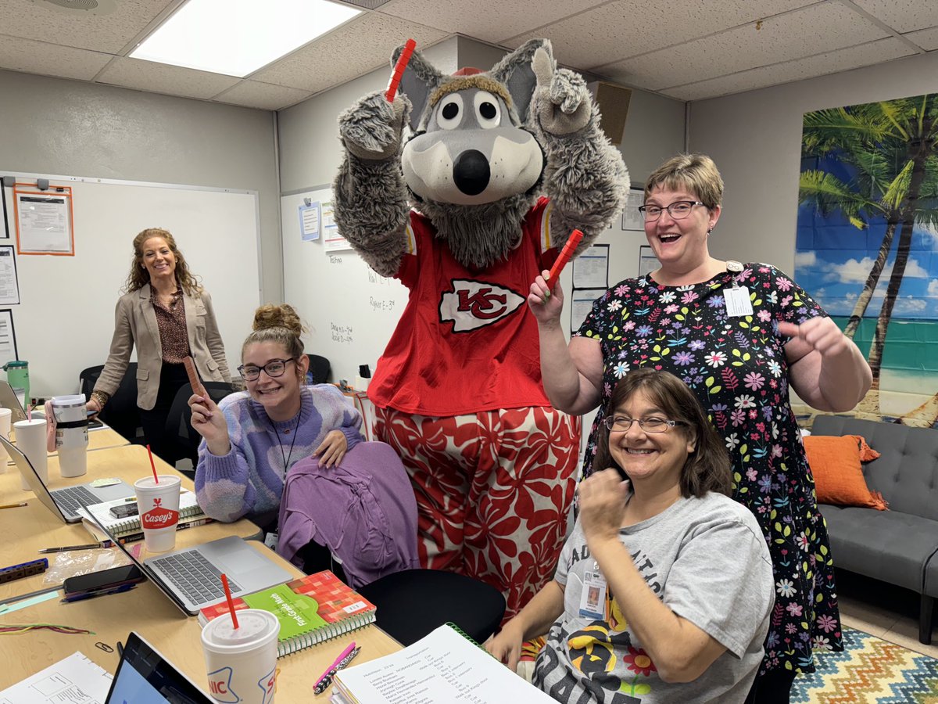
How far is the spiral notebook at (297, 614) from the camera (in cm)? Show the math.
Edges: (198, 619), (375, 606)
Physical size across the view ≈ 30.0 cm
Size in pixels = √((375 − 198)² + (619 − 606)²) = 177 px
Focal length ≈ 660 px
Depth = focal length × physical size / size in pixels = 660 × 30.0 / 177 = 111.9 cm
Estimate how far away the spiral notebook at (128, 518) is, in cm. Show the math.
Edges: (82, 520), (195, 496)
Physical size across the view ≈ 27.4 cm
Size in pixels = √((195 − 82)² + (520 − 496)²) = 116 px
Depth = focal length × physical size / size in pixels = 660 × 27.4 / 116 = 155.9 cm
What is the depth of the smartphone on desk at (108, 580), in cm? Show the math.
Edges: (62, 588), (141, 572)
Physical size across the view ≈ 15.3 cm
Size in pixels = √((141 − 62)² + (588 − 572)²) = 81 px
Depth = focal length × physical size / size in pixels = 660 × 15.3 / 81 = 124.7 cm
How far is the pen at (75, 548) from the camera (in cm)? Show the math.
Edges: (38, 550), (112, 543)
Physical size across the view ≈ 16.2 cm
Size in pixels = √((112 − 38)² + (550 − 543)²) = 74 px
Depth = focal length × physical size / size in pixels = 660 × 16.2 / 74 = 144.5 cm
